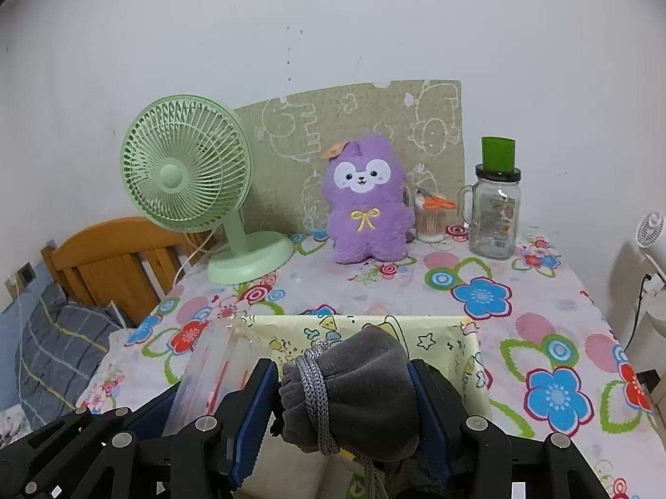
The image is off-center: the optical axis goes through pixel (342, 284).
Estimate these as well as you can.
### position of the purple plush wrt camera, x right, y down, z forward, units centimeters?
(4.2, -10.3, 43.9)

### I need the 3D location of the green fan in the camera's coordinate frame (x right, y down, z forward). What is it in centimeters?
(-20.2, -17.2, 32.5)

### Estimate where the grey drawstring pouch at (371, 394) is relative to the camera in 3D, returning x, y, z in centimeters with axes x right, y down, z forward.
(1.1, 3.6, 10.0)

